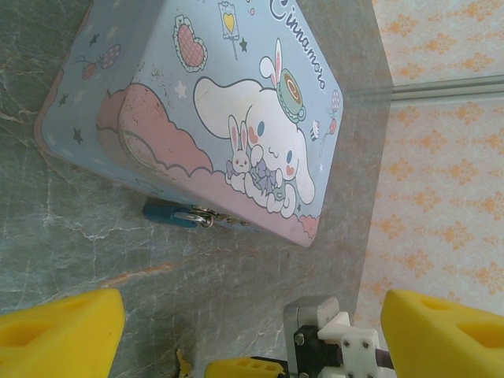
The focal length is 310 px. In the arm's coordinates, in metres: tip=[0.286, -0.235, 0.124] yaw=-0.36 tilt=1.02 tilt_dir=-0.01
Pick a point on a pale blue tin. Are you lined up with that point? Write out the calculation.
Pale blue tin: pixel (236, 109)
Going straight down, the gripper lands at: (65, 241)
Offset right in the picture ≈ 0.047 m
Offset up in the picture ≈ 0.063 m
Picture right, in the arm's axes = (cos(yaw), sin(yaw)) = (cos(-0.36), sin(-0.36)) = (0.936, -0.352)
Picture up, in the arm's axes = (-sin(yaw), cos(yaw)) = (0.352, 0.936)
Move = offset right · picture right + offset up · picture up = 0.047 · (0.936, -0.352) + 0.063 · (0.352, 0.936) = (0.066, 0.042) m
Goal = tip + move = (0.286, -0.235) + (0.066, 0.042) = (0.352, -0.193) m
Length of the move = √(0.066² + 0.042²) = 0.078 m
Lined up (within 0.02 m)? 0.078 ≥ 0.02, so no
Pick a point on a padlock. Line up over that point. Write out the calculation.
Padlock: pixel (169, 211)
Going straight down, the gripper lands at: (65, 241)
Offset right in the picture ≈ 0.049 m
Offset up in the picture ≈ 0.009 m
Picture right, in the arm's axes = (cos(yaw), sin(yaw)) = (cos(-0.36), sin(-0.36)) = (0.936, -0.352)
Picture up, in the arm's axes = (-sin(yaw), cos(yaw)) = (0.352, 0.936)
Move = offset right · picture right + offset up · picture up = 0.049 · (0.936, -0.352) + 0.009 · (0.352, 0.936) = (0.049, -0.009) m
Goal = tip + move = (0.286, -0.235) + (0.049, -0.009) = (0.335, -0.244) m
Length of the move = √(0.049² + (-0.009)²) = 0.050 m
Lined up before moving (within 0.02 m)? 0.050 ≥ 0.02, so no
